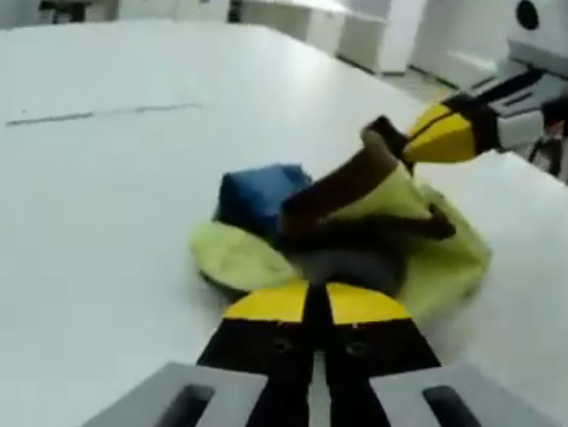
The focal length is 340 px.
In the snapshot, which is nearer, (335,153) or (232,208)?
(232,208)

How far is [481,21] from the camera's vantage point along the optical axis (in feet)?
11.829

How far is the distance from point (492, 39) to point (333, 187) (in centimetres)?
491.2

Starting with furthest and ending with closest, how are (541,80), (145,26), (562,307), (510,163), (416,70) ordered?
(416,70) > (145,26) > (510,163) > (562,307) > (541,80)

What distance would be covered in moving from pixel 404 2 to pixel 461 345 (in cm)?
442.1

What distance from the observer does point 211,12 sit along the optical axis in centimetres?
205.7

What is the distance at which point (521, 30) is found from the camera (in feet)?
0.576

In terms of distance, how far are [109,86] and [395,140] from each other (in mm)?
412

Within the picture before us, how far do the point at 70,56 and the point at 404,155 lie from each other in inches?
24.33

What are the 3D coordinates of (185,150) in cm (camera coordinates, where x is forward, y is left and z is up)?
(34.4, 10.3, 6.2)

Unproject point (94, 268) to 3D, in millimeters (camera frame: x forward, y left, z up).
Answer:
(207, 127, -43)

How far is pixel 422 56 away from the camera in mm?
4450

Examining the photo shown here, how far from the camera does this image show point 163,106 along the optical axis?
1.357 feet

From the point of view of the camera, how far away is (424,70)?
14.864 ft

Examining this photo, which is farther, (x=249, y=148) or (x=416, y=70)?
(x=416, y=70)

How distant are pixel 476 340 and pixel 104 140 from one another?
1.258ft

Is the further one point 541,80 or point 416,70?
point 416,70

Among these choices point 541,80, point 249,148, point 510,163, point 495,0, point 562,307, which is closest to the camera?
point 541,80

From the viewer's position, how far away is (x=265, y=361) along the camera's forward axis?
76 millimetres

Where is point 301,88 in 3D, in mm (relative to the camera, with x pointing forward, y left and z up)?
(574, -29, 217)

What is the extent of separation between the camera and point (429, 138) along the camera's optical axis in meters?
0.202

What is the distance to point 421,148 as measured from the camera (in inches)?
8.08

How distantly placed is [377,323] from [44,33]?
91.3cm
